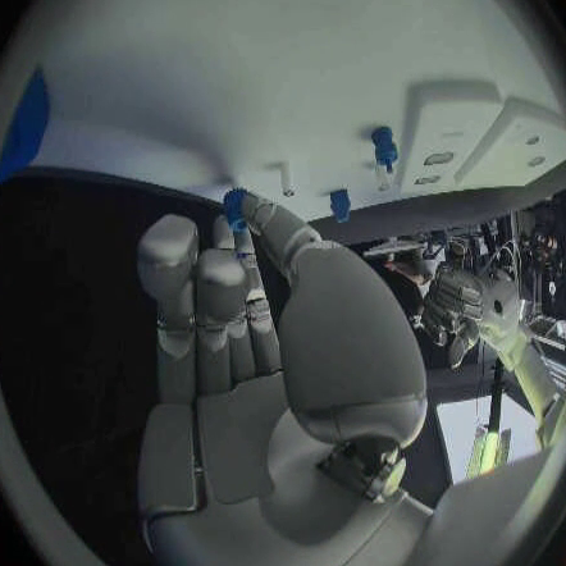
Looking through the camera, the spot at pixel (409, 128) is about 6.8 centimeters away.
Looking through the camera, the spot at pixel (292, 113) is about 6.8 centimeters away.
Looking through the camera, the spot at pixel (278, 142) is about 8.8 centimeters away.
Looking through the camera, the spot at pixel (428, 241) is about 112.8 centimeters away.
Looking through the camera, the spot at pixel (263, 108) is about 6.3 centimeters away.
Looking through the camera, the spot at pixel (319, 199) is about 17.8 centimeters away.
